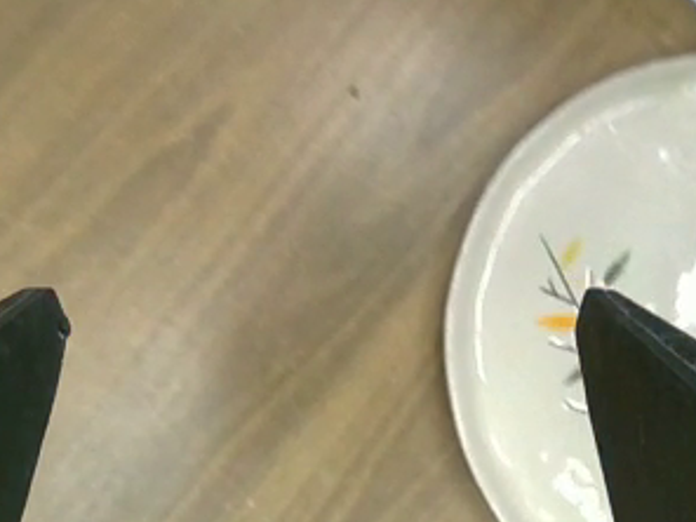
The spot at pixel (537, 440) has a depth from the camera of 32 cm.
The depth of the spot at pixel (478, 290) is 33 cm.
From the viewpoint of this photo, the spot at pixel (339, 389) is 33 cm away.
The spot at pixel (462, 356) lies at roughly 32 cm from the camera.
